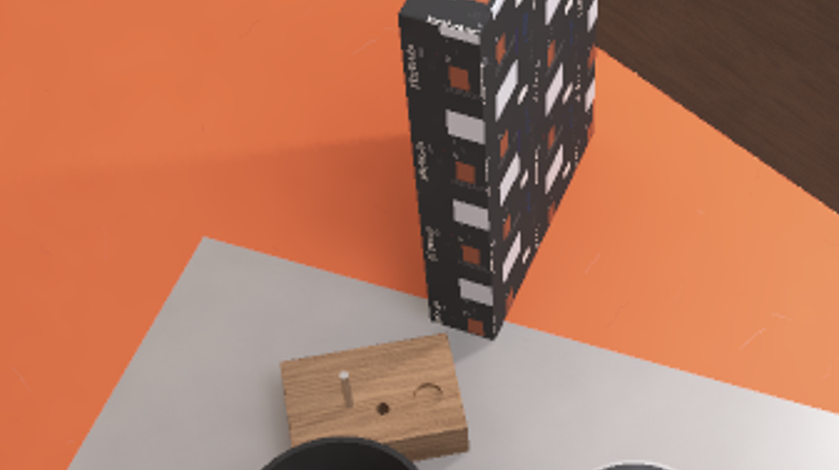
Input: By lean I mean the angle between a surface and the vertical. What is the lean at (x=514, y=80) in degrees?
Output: 0 degrees
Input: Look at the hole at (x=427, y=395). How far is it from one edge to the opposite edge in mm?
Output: 14mm
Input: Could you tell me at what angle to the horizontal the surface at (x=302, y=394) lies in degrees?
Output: 0 degrees
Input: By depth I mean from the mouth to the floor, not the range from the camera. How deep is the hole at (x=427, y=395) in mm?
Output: 4mm
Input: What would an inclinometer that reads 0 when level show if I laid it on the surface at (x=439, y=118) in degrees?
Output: 90 degrees
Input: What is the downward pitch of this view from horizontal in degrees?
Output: 52 degrees
